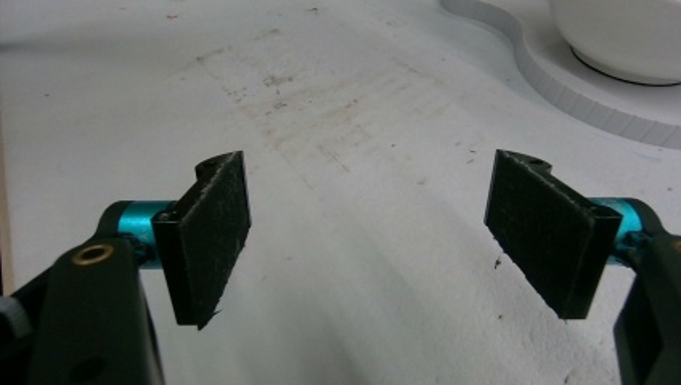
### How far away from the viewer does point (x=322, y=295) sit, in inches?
5.9 inches

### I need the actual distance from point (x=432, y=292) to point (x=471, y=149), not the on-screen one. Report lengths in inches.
3.7 inches

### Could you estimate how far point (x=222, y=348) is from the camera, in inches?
5.4 inches

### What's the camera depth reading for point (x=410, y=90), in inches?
9.4 inches

